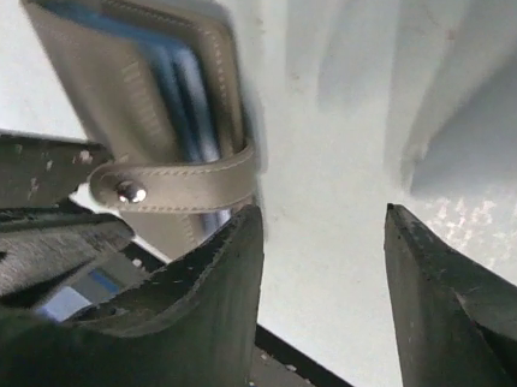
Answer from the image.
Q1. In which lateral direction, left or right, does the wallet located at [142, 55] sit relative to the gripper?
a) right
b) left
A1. b

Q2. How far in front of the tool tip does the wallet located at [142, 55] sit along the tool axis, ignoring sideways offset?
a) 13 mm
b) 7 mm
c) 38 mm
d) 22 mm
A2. c

